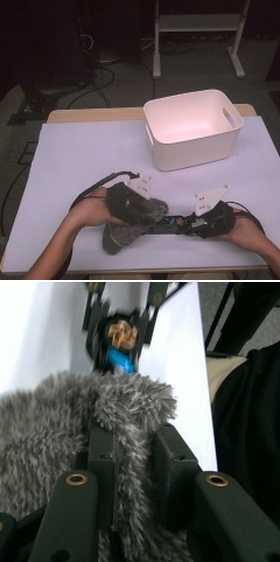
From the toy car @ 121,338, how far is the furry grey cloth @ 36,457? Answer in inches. 3.3 in
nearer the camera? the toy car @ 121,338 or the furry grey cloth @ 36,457 The furry grey cloth
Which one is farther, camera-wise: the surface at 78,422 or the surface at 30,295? The surface at 30,295
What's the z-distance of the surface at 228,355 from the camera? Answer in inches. 15.8 in
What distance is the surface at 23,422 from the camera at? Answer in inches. 4.4 in
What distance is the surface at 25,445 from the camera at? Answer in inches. 4.0 in
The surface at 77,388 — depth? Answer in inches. 4.7 in
